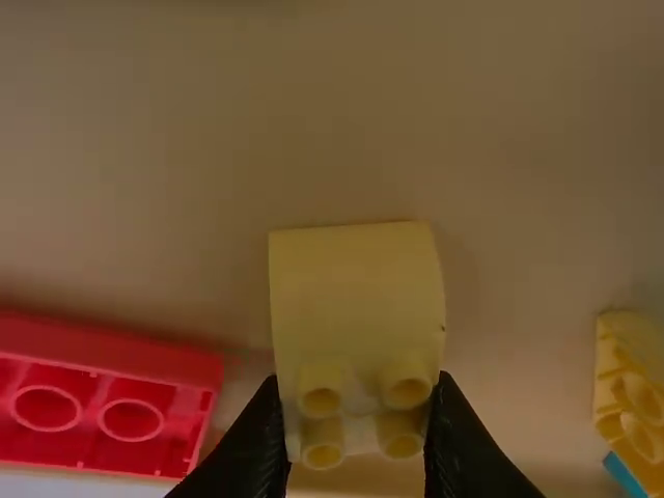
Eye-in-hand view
**Question:** Which one is farther, camera-wise: the spot at (175,59) or the spot at (155,452)?
**Answer:** The spot at (155,452)

**Question:** Which one is farther, camera-wise: the spot at (200,127) or the spot at (541,390)?
**Answer:** The spot at (541,390)

**Question:** How far away does the spot at (110,282) sit from the point where this was shot in metres? A rough figure will do.
**Answer:** 0.08 m

**Question:** Compute the norm of the vector from the spot at (565,299) to the spot at (541,390). (Unit: metres) A rough figure will do.
**Answer:** 0.03 m

**Question:** Distance of the spot at (565,299) from the lens in metres? A rough figure will do.
**Answer:** 0.10 m

**Question:** please estimate depth for the spot at (527,189)
(Unit: metres) A rough figure will do.
**Answer:** 0.09 m

**Question:** Estimate how far the spot at (200,127) lies from the spot at (110,282) in the physical scene. (Unit: metres) A rough figure will do.
**Answer:** 0.04 m

